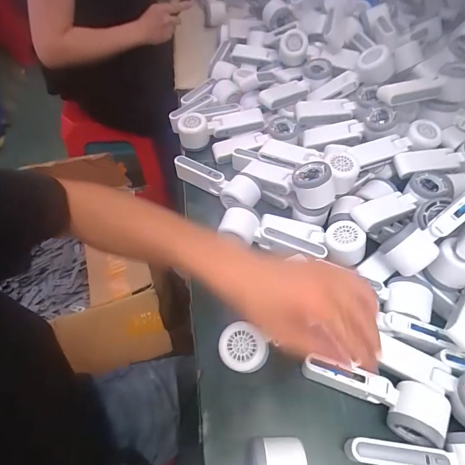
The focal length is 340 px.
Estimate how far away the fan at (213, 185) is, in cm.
58.9
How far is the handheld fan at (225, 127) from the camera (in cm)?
66.2
